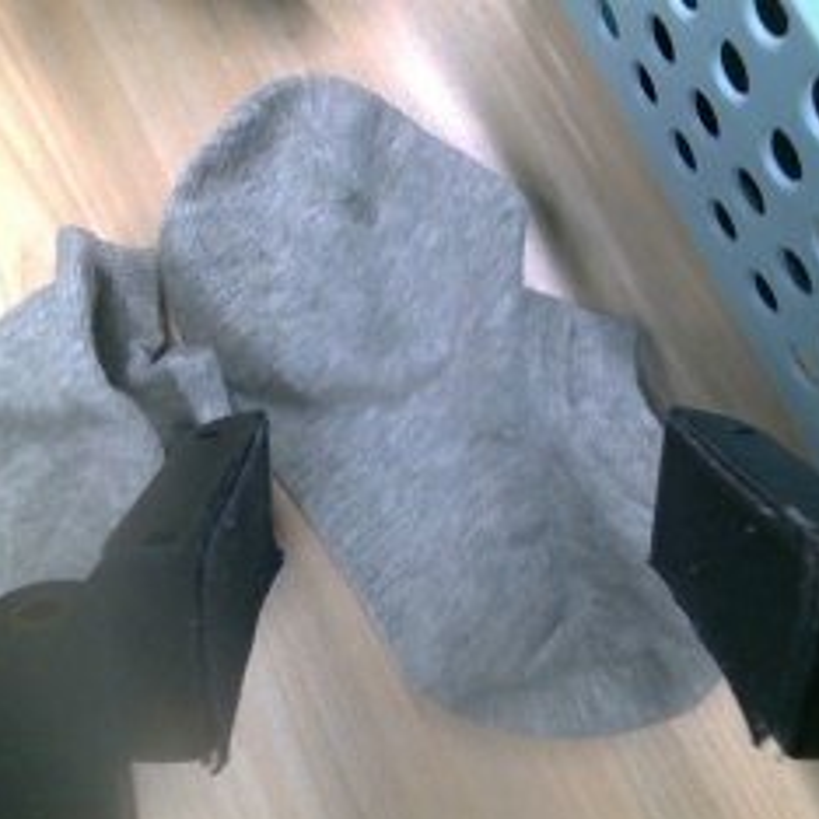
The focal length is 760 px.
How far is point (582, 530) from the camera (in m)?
0.14
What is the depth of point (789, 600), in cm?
7.2
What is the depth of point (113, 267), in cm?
15.7
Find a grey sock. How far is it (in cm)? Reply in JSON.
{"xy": [467, 432], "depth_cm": 15.4}
